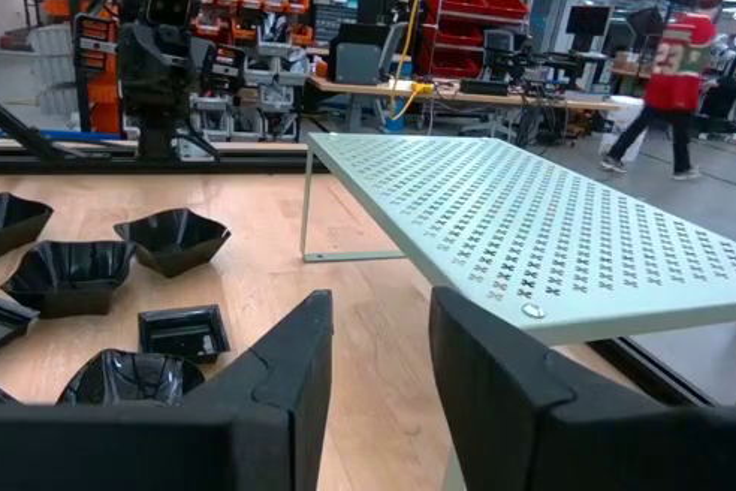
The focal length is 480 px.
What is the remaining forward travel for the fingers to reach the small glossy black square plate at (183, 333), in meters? 0.219
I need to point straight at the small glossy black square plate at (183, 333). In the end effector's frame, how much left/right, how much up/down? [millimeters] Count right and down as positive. -123, 151
